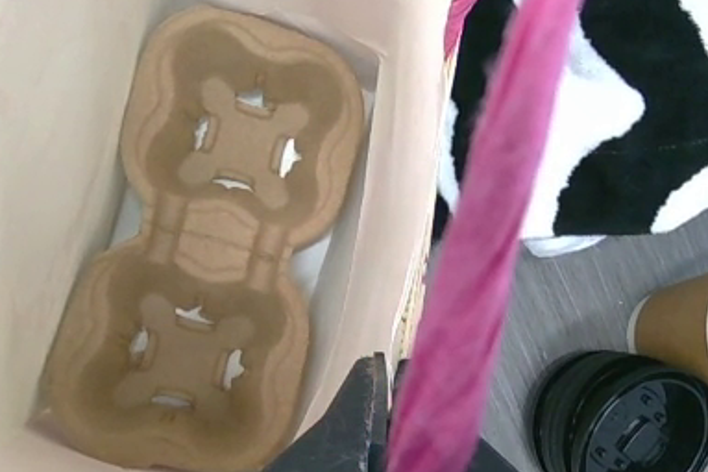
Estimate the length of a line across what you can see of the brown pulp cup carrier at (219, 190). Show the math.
Real size ≈ 19.5 cm
Opposite edges: (152, 465), (262, 19)
Size in pixels = √((262 - 152)² + (465 - 19)²) = 459 px
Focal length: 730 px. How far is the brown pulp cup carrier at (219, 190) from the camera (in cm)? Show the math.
Distance = focal length × real size / size in pixels = 730 × 19.5 / 459 = 31.0 cm
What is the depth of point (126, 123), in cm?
31.0
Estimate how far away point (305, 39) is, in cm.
31.8
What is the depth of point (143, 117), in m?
0.309
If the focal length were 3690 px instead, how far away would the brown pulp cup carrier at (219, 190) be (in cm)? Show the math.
Distance = focal length × real size / size in pixels = 3690 × 19.5 / 459 = 156.8 cm
